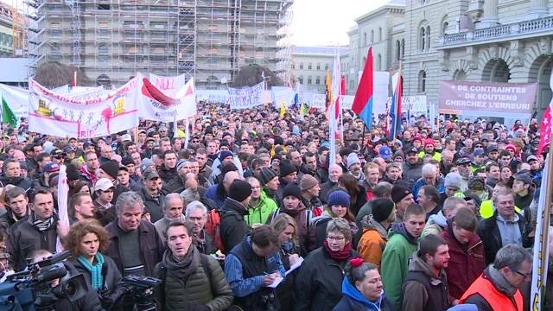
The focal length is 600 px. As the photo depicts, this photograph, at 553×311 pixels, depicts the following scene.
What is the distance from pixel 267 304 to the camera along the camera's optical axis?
4426 millimetres

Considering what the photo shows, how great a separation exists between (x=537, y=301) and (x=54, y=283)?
2.68 meters

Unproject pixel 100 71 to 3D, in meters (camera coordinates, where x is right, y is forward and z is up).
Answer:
(-16.20, 55.12, 7.76)

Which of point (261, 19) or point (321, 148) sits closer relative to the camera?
point (321, 148)

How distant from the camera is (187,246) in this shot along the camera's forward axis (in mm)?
4188

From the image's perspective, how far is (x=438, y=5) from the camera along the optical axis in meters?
45.6

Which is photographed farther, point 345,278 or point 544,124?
point 544,124

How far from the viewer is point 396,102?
13078 mm

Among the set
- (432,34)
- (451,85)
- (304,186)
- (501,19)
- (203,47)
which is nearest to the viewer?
(304,186)

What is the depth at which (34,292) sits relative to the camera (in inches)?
125

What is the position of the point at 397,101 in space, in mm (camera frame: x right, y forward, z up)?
(2622, 12922, 1166)

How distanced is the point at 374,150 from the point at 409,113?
502 inches

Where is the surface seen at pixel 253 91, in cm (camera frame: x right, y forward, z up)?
(-85, 2211, 238)

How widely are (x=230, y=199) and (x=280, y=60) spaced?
184 ft

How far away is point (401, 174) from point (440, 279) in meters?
4.34

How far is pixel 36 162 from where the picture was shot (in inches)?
380

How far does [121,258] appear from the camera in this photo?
461 cm

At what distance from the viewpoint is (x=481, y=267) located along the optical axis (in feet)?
15.1

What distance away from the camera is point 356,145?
1133 centimetres

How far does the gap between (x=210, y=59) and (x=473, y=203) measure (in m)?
53.1

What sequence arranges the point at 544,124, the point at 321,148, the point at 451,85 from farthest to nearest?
the point at 451,85 > the point at 321,148 > the point at 544,124

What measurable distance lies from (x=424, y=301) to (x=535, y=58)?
31.7m

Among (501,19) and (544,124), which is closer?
(544,124)
